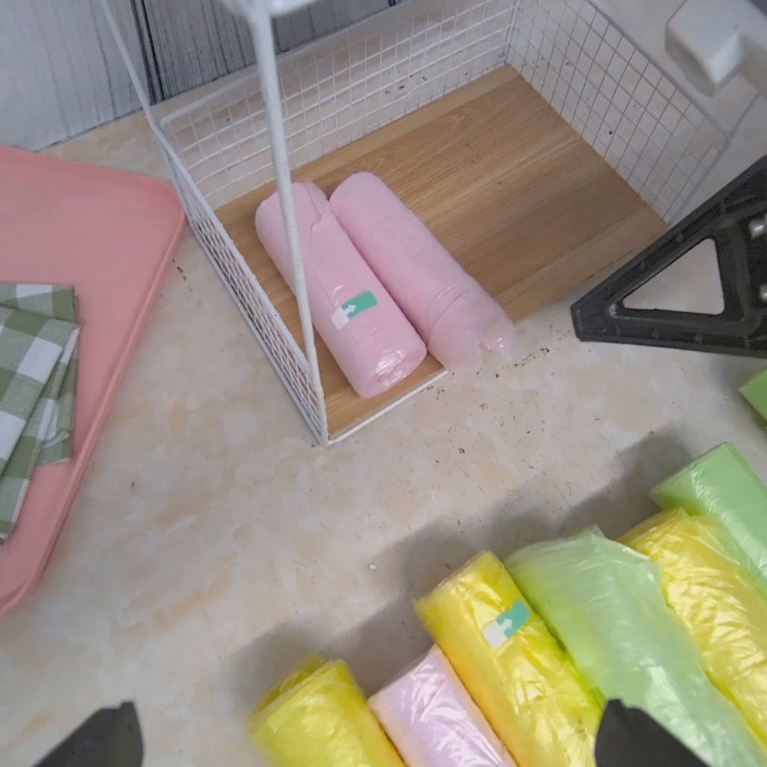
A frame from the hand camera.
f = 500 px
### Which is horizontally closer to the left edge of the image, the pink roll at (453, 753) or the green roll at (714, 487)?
the pink roll

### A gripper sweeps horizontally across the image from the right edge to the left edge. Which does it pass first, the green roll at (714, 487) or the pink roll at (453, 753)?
the green roll

